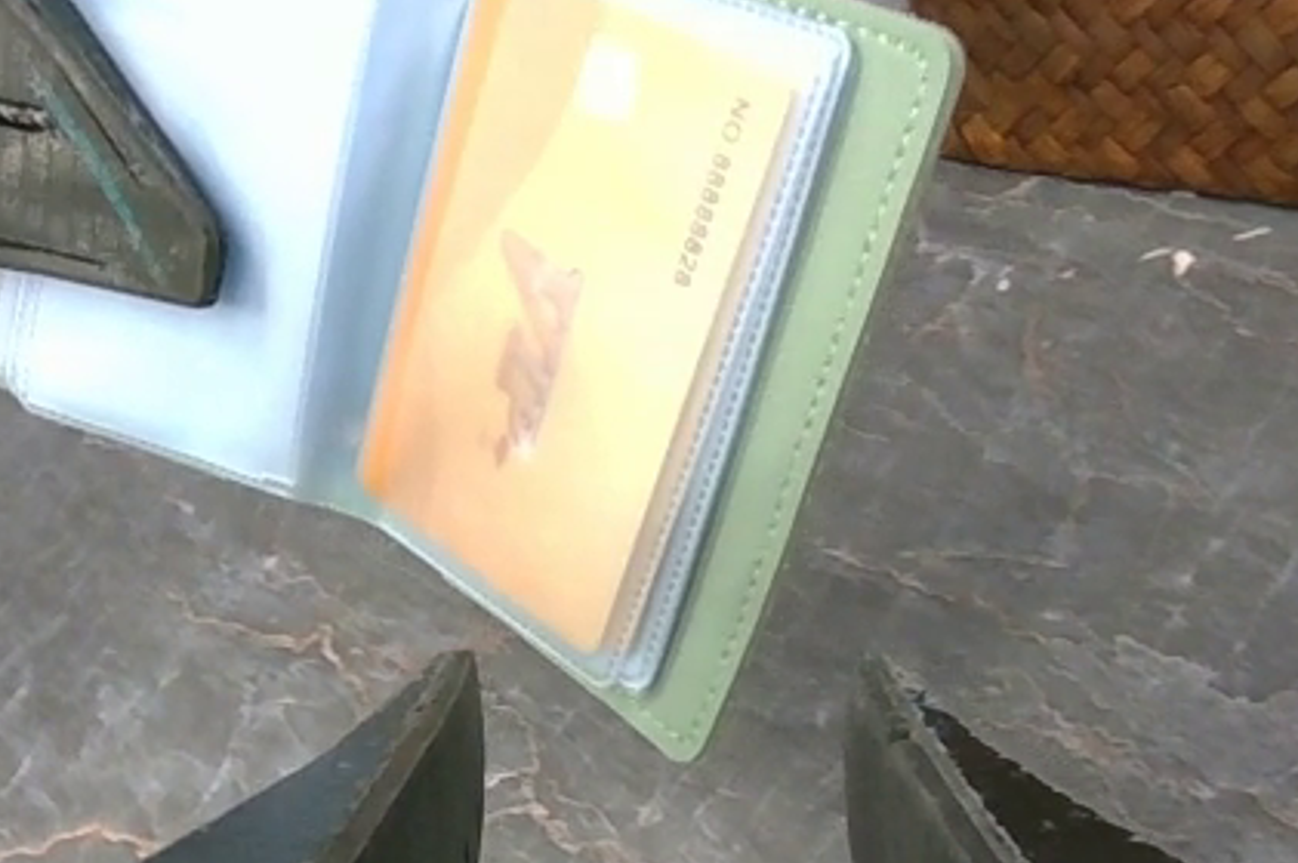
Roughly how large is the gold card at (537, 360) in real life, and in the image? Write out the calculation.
True size ≈ 8.3 cm
Opposite edges: (473, 571), (646, 8)
Size in pixels = √((646 − 473)² + (571 − 8)²) = 589 px
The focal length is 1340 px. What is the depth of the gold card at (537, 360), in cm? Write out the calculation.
Distance = focal length × true size ÷ size in pixels = 1340 × 8.3 ÷ 589 = 18.9 cm
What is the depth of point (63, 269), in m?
0.207
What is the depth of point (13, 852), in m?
0.336
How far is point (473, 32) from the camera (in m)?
0.186
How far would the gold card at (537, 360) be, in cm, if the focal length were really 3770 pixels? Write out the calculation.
Distance = focal length × true size ÷ size in pixels = 3770 × 8.3 ÷ 589 = 53.1 cm
